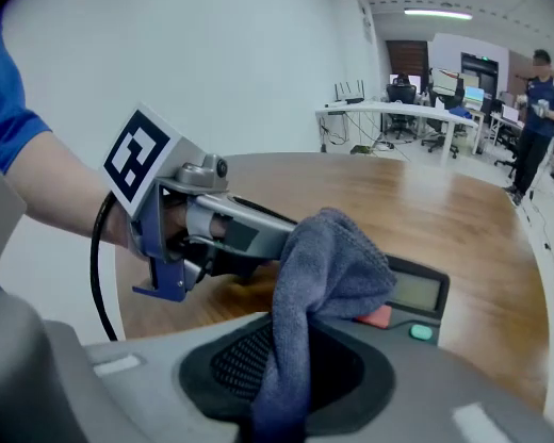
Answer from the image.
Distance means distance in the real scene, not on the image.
1. how far is it the spot at (286,326) to the spot at (408,249)
Tell me briefly.
About 6.6 inches, straight-line.
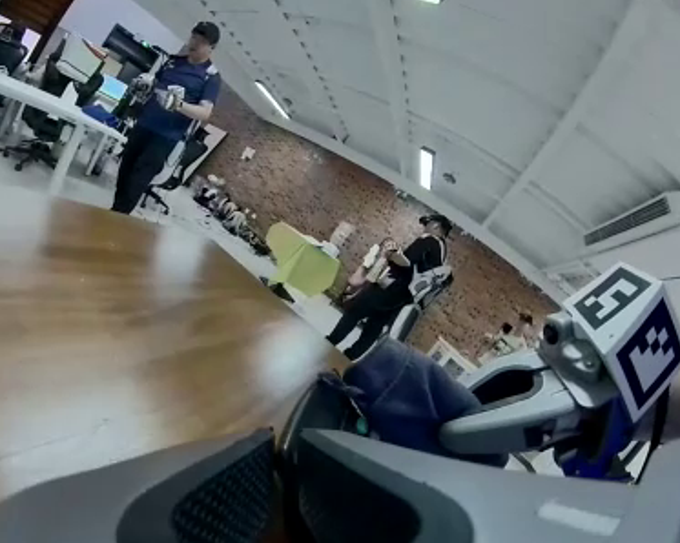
2. how far is it the spot at (103,239) to the spot at (525,416)
Tell me briefly.
About 15.0 inches, straight-line.
